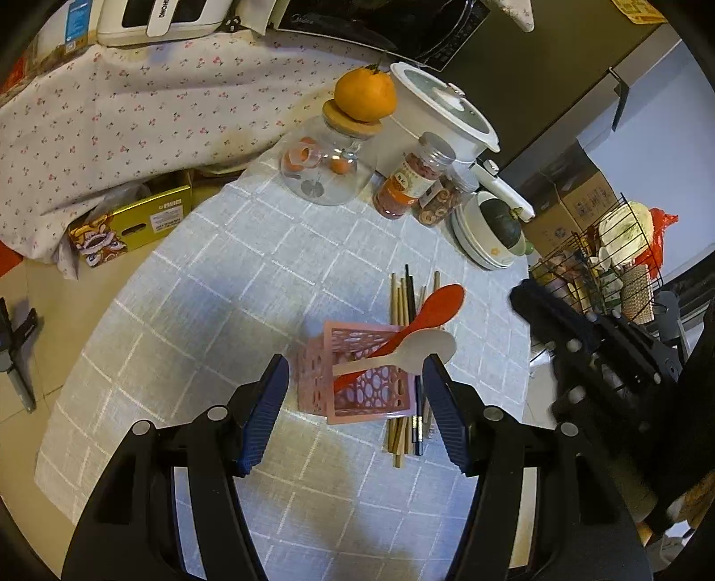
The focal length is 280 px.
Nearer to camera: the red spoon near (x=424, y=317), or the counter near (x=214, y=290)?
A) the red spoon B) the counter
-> A)
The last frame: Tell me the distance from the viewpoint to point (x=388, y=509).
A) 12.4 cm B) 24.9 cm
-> B)
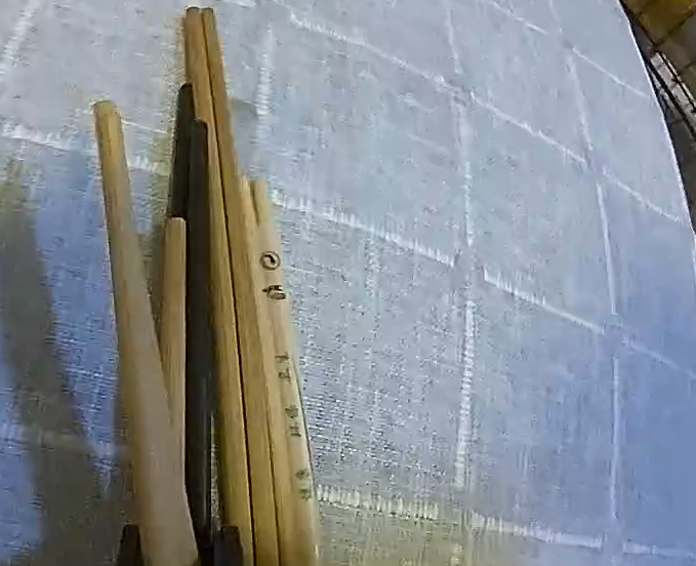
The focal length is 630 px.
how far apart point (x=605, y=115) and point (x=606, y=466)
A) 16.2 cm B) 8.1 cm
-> A)
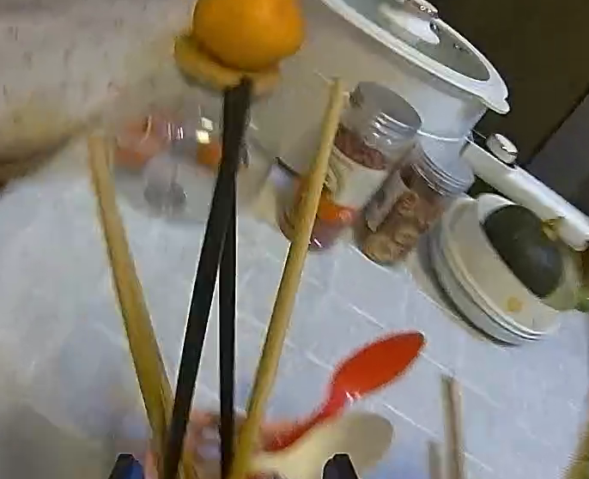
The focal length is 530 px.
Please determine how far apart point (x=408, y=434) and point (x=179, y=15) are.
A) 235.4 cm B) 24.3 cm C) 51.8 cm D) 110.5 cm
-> C)
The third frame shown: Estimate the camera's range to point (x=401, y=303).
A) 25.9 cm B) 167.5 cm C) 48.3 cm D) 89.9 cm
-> C)
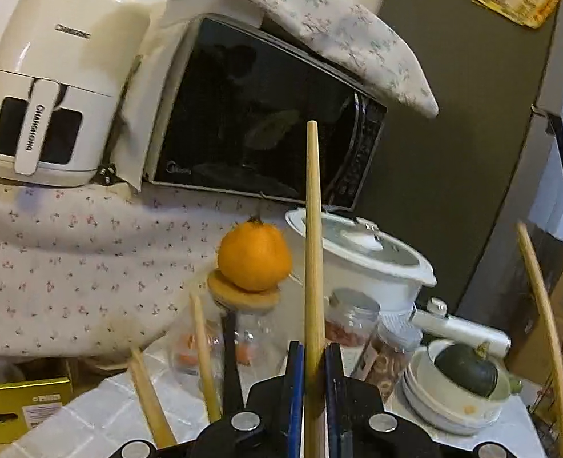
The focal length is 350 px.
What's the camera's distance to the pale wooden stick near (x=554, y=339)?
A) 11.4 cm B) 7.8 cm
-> A)
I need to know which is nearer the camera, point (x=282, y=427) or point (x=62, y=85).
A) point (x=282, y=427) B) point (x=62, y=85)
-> A)
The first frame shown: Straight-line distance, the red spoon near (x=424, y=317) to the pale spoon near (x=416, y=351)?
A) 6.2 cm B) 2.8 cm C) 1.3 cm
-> B)
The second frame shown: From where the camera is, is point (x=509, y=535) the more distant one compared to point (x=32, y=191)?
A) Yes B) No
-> A)
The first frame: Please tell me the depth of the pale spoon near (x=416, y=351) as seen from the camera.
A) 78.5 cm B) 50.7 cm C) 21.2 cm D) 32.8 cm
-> C)
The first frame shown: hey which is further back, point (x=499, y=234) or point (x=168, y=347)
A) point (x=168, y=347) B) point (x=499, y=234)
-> B)
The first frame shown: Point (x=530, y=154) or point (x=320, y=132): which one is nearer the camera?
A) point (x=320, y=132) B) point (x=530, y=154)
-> A)
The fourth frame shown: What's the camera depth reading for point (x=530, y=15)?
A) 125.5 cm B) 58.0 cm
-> B)
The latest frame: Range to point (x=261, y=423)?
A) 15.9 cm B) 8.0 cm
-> B)
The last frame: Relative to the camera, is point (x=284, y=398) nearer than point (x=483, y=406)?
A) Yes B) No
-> A)
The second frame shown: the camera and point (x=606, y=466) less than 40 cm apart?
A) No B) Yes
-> B)
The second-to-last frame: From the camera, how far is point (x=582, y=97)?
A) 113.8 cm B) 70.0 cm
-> B)
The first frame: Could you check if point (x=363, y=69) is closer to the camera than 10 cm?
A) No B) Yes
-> A)
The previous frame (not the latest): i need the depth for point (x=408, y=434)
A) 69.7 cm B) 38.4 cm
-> B)
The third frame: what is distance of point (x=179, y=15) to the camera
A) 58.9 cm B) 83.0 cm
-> A)
